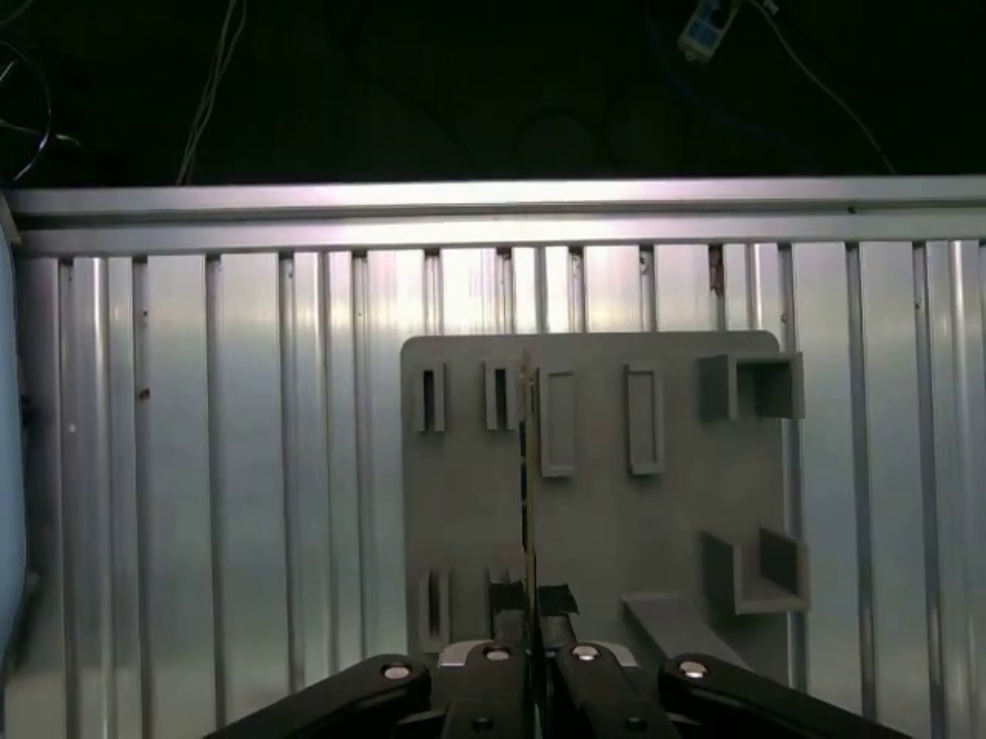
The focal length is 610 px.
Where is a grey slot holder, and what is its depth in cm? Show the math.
Position in the image: (761, 578)
Edges: (702, 573), (805, 568)
Apparent size = sqrt((805 - 702)^2 + (573 - 568)^2) = 103 px
True size: about 5.0 cm
Distance from the camera = focal length * true size / apparent size = 610 * 5.0 / 103 = 29.6 cm
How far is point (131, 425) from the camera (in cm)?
32.7
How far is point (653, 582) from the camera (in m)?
0.329
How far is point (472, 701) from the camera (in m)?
0.095
